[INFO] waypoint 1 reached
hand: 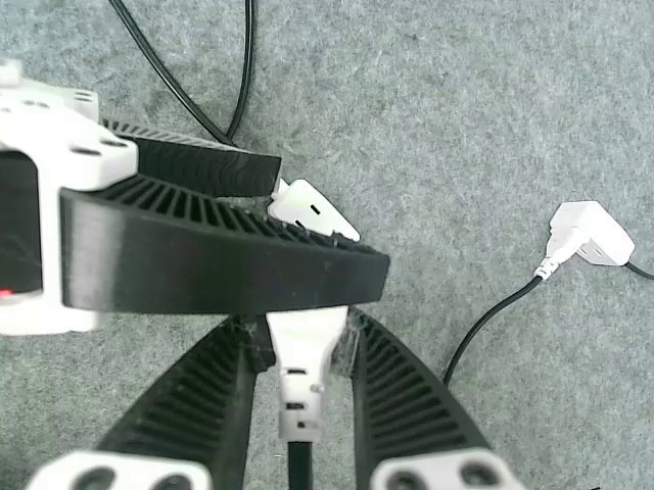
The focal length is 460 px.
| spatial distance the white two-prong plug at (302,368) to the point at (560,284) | 27.4 cm. |
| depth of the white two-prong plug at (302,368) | 11.0 cm. |
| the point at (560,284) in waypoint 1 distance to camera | 32.8 cm. |
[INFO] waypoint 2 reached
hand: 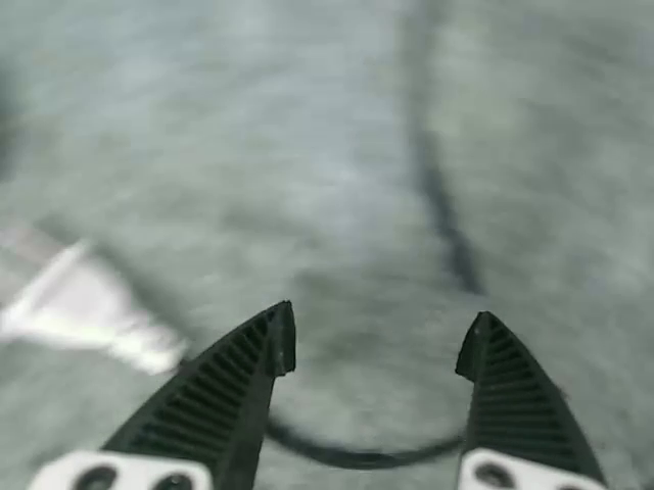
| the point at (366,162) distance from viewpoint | 13.1 cm. |
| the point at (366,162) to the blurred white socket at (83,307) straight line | 8.5 cm. |
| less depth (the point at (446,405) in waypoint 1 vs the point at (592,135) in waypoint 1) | The point at (446,405) in waypoint 1. |
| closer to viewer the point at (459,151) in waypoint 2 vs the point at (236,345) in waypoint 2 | The point at (236,345) in waypoint 2. |
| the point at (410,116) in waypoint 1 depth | 29.1 cm. |
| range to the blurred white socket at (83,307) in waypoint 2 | 12.0 cm. |
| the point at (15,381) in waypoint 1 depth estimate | 23.9 cm. |
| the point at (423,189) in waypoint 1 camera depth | 29.6 cm. |
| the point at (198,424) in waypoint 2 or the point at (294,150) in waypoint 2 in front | The point at (198,424) in waypoint 2. |
